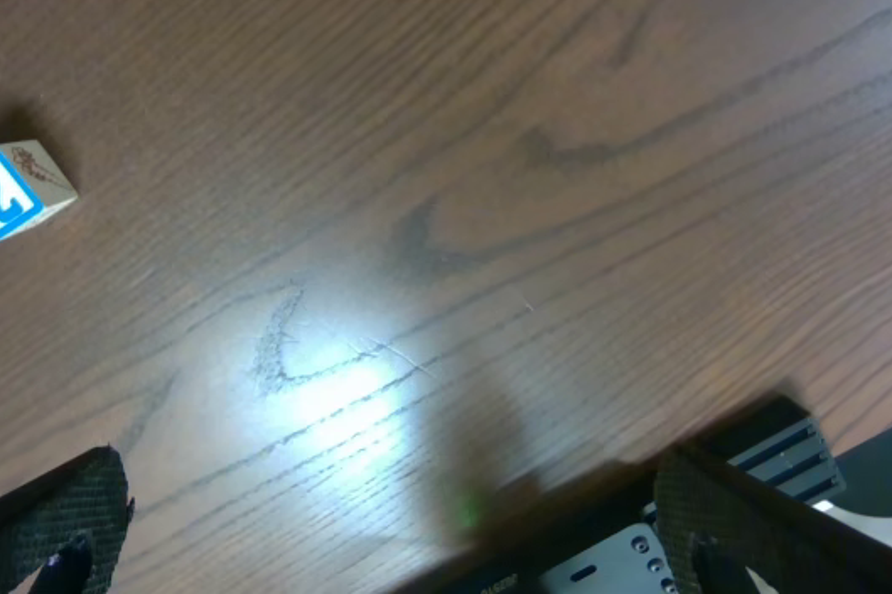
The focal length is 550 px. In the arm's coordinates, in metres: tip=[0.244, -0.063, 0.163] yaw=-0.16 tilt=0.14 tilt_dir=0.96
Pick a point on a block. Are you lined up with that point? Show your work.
Block: pixel (10, 188)
Where the gripper would land: (361, 252)
Error right in the image ≈ -0.140 m
Error up in the image ≈ 0.035 m
Image right, in the arm's axes = (cos(yaw), sin(yaw)) = (cos(-0.16), sin(-0.16)) = (0.987, -0.159)
Image up, in the arm's axes = (-sin(yaw), cos(yaw)) = (0.159, 0.987)
Move = error right × image right + error up × image up = -0.140 × (0.987, -0.159) + 0.035 × (0.159, 0.987) = (-0.133, 0.057) m
Target = tip + move = (0.244, -0.063) + (-0.133, 0.057) = (0.111, -0.006) m
Length of the move = √((-0.133)² + 0.057²) = 0.145 m
Lined up (within 0.02 m)? 0.145 ≥ 0.02, so no
